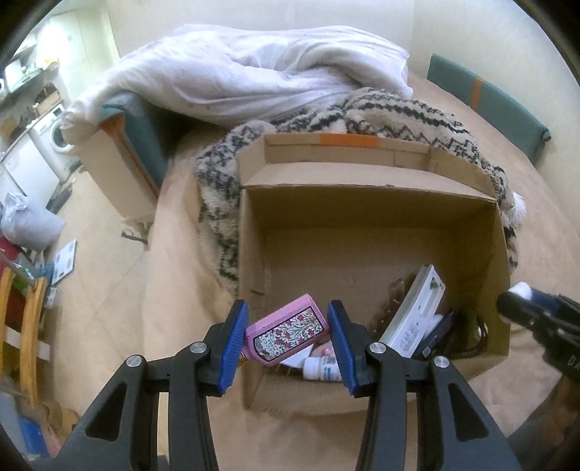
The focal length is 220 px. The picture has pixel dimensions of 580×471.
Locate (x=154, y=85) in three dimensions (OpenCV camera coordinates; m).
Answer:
(-0.250, -0.302, 0.280)

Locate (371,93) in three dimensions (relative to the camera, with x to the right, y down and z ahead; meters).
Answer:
(0.183, -0.337, 0.383)

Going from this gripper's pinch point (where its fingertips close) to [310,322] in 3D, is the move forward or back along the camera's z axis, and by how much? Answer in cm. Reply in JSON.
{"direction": "back", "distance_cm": 2.2}

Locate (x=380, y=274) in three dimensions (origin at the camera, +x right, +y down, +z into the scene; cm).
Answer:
(11.4, 3.5, 25.9)

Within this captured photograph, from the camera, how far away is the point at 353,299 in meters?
0.253

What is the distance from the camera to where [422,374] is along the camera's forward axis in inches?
2.49

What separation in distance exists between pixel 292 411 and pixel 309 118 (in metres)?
0.443

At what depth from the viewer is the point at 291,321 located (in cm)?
10.9

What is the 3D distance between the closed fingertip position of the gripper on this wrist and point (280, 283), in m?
0.131

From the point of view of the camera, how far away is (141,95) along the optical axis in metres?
0.290

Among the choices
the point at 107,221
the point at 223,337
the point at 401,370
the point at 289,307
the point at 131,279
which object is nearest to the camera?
the point at 401,370

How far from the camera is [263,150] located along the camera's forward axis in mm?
309

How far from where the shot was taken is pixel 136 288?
0.800 meters

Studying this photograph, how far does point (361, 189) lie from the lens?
0.588 ft

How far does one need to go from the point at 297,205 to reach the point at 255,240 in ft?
0.173

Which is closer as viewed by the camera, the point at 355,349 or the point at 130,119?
the point at 355,349

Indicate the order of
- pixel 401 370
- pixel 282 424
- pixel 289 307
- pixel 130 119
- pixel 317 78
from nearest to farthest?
pixel 401 370 < pixel 289 307 < pixel 282 424 < pixel 130 119 < pixel 317 78

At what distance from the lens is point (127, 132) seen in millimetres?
298

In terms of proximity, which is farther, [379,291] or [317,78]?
[317,78]

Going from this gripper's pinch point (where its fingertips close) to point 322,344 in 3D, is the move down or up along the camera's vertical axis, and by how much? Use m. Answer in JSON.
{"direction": "down", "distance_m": 0.075}

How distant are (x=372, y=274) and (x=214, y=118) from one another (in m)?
0.442

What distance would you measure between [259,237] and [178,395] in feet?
0.639

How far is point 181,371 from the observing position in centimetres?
6.2

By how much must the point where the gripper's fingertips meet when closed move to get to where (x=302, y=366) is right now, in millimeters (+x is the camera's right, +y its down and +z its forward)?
(15, 92, 81)

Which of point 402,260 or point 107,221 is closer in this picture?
point 402,260

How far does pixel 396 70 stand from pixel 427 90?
0.424 meters

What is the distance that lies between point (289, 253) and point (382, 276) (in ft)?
0.391
